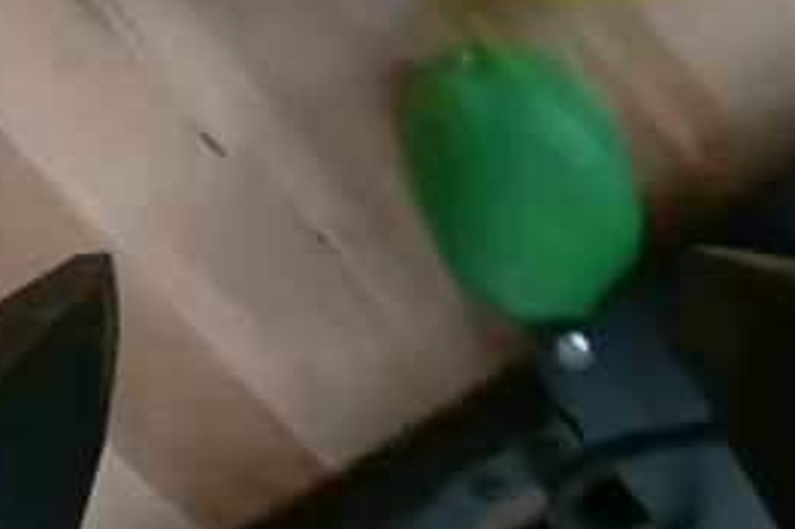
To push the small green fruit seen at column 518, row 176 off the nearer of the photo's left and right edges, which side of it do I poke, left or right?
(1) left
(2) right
(1)
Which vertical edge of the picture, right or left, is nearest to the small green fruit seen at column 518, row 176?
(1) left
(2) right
(2)
